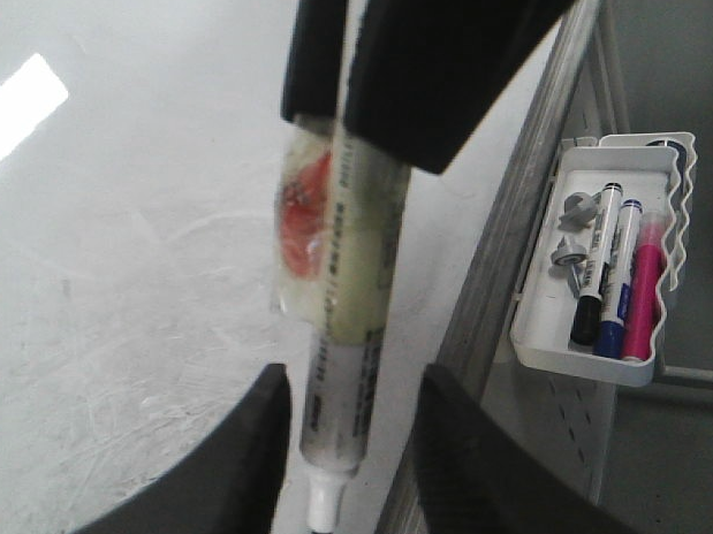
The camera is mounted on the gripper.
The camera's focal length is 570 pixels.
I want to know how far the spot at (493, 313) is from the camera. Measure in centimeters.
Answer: About 23.2 cm
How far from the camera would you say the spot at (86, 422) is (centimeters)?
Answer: About 16.7 cm
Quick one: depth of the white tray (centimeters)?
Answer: About 36.8 cm
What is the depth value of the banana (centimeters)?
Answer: This photo doesn't show any banana.
